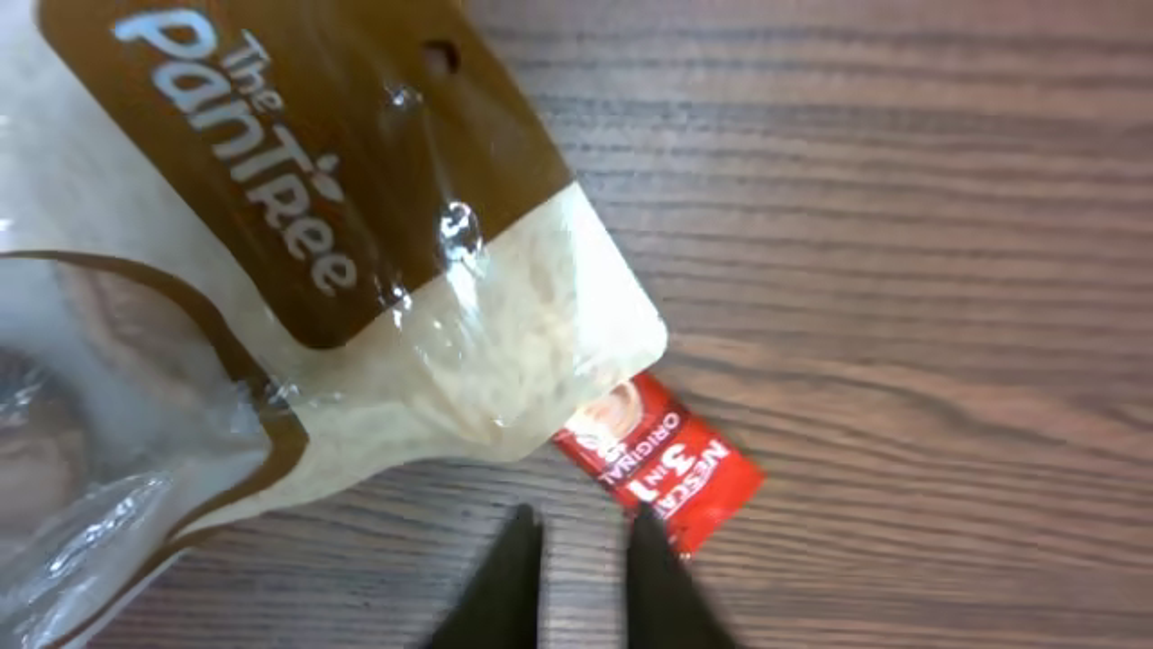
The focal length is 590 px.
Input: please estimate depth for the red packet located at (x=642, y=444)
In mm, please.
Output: about 144 mm
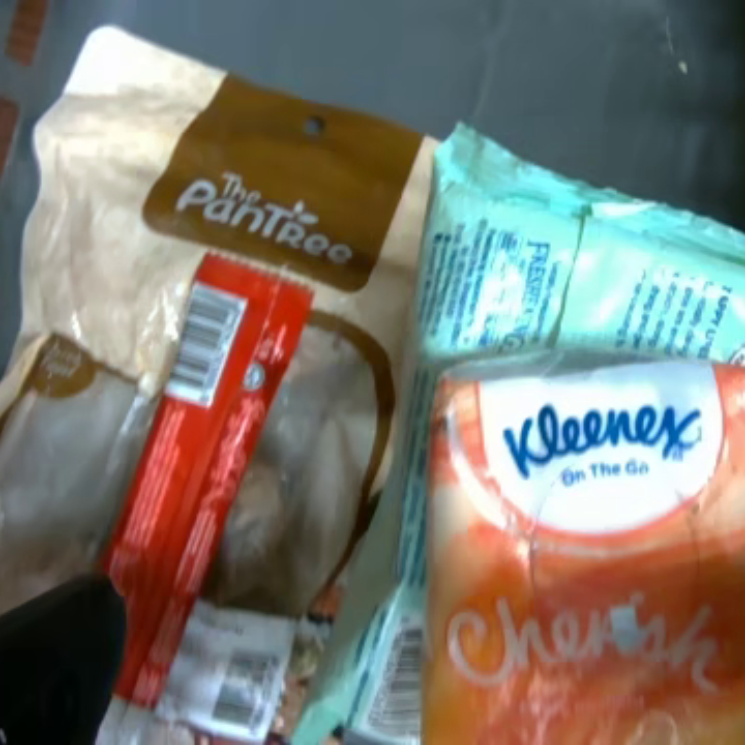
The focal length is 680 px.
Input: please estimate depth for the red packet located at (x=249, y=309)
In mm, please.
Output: about 195 mm
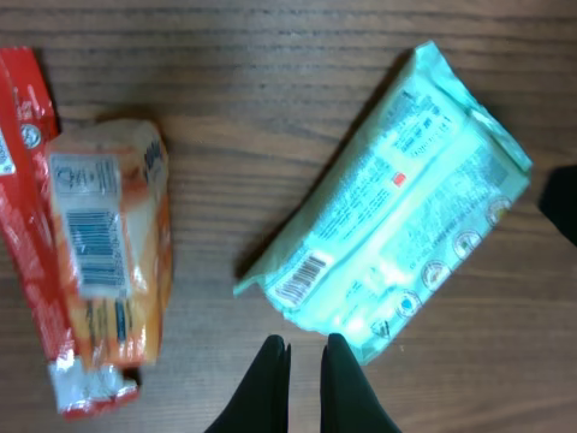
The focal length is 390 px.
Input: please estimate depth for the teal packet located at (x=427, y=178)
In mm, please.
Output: about 159 mm
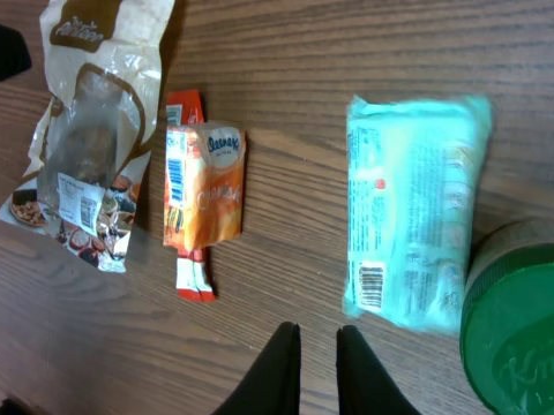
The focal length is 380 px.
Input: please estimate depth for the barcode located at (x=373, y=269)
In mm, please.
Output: about 207 mm
